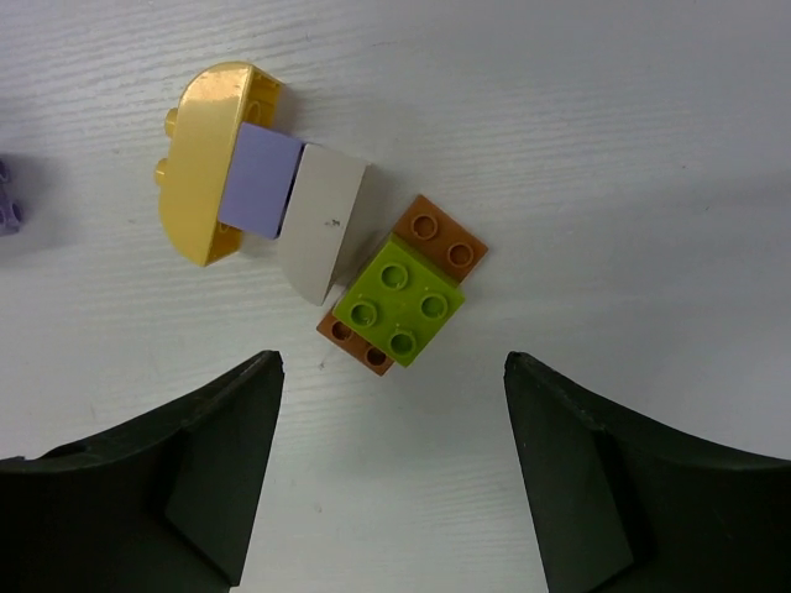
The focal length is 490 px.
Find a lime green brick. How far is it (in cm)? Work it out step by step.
Position in the image: (402, 299)
Edge pixels: (370, 341), (430, 263)
Size in the image = sqrt((430 - 370)**2 + (341 - 263)**2) = 98 px
Actual size ~ 3.2 cm
Depth = focal length * actual size / size in the image = 490 * 3.2 / 98 = 16.0 cm
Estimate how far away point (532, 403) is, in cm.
12.0
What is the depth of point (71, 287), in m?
0.190
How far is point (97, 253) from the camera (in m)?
0.186
